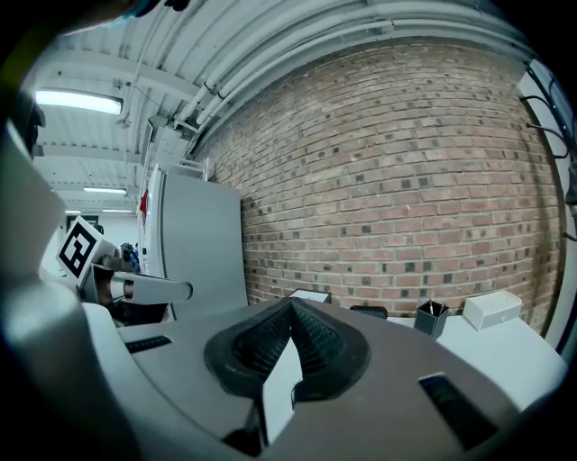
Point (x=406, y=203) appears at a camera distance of 18.5 inches.
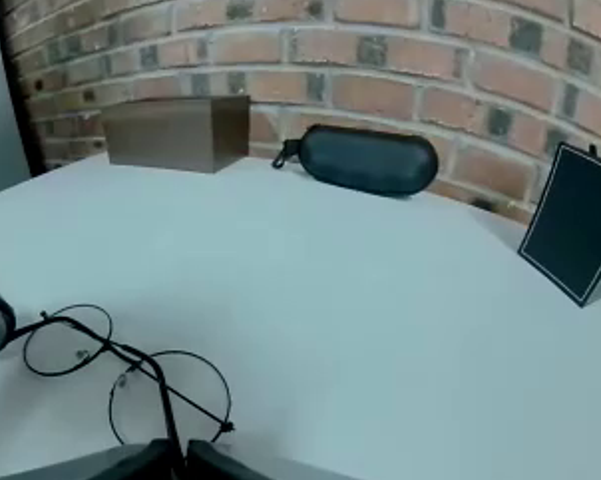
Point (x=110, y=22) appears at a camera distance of 17.4 inches.
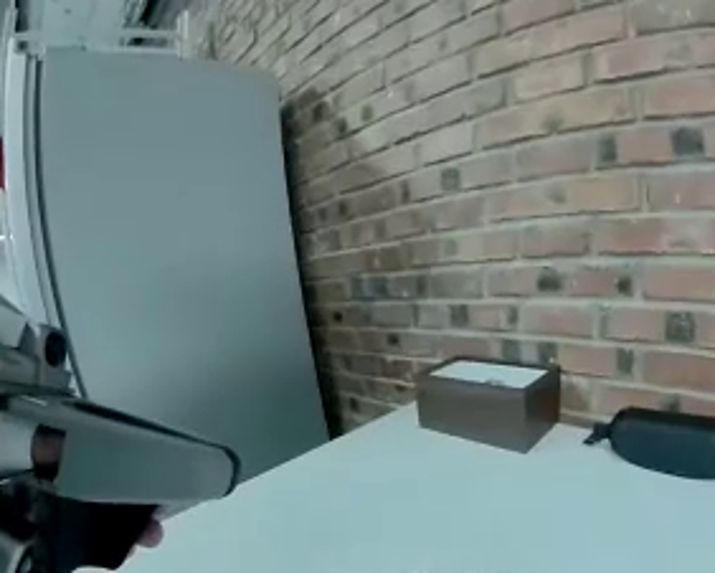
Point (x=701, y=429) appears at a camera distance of 11.8 inches.
